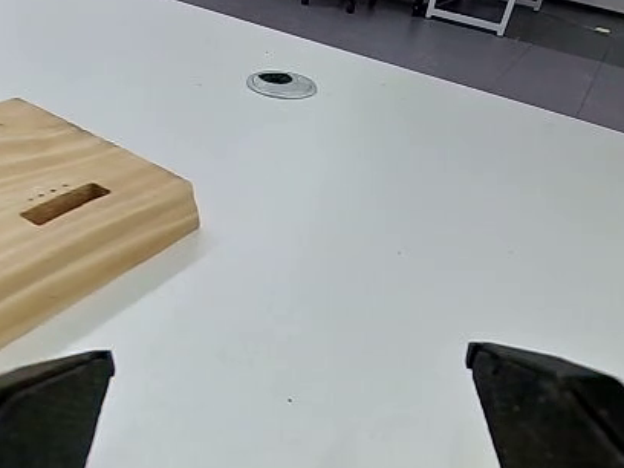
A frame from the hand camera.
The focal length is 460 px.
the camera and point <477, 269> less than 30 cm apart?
yes
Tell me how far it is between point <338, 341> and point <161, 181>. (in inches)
Looks like 4.5 in.
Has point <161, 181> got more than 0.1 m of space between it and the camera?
yes
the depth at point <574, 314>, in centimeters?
Somewhere near 21.4 cm.
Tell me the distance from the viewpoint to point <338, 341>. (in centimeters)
18.7 cm.
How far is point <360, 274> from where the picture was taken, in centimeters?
22.1 cm or so.
